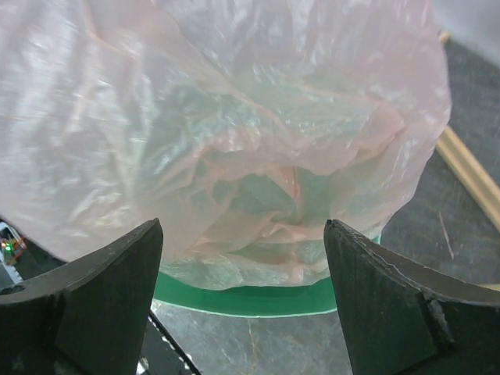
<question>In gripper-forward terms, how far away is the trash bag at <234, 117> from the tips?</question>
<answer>For the fingertips to be even with the trash bag at <234, 117>, the arm must advance 4.4 cm.</answer>
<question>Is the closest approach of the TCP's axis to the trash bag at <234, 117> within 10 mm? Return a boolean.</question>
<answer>false</answer>
